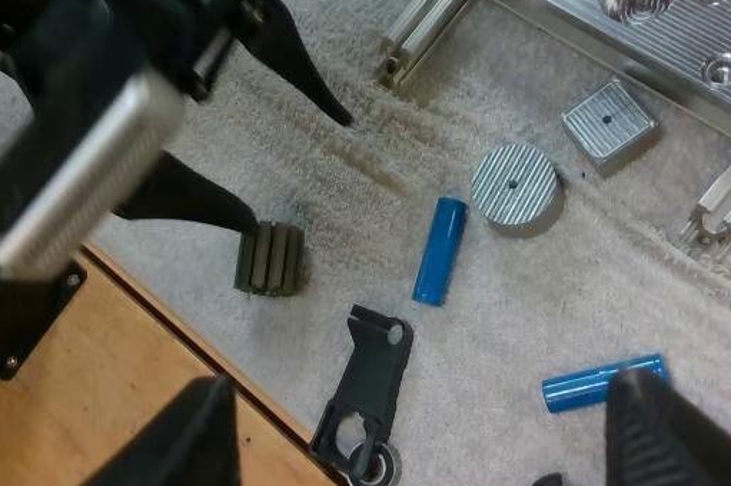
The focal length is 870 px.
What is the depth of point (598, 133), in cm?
49.5
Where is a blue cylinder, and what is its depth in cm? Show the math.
Location: (448, 222)
Edges: (426, 303), (455, 198)
Span in the image = sqrt((455 - 426)**2 + (303 - 198)**2) = 109 px
Actual span ~ 6.5 cm
Depth = focal length * actual span / span in the image = 870 * 6.5 / 109 = 51.9 cm
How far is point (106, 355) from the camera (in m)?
0.59
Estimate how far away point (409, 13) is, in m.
0.57
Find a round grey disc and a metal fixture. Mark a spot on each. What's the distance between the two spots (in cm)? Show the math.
Round grey disc: pixel (515, 180), depth ~ 50.4 cm
Metal fixture: pixel (611, 129), depth ~ 49.4 cm
Difference in the image plane ~ 6.0 cm
Depth difference = 50.4 - 49.4 = 1.0 cm
Distance = sqrt(difference in the image plane**2 + depth difference**2) = sqrt(6.0**2 + 1.0**2) = 6.1 cm
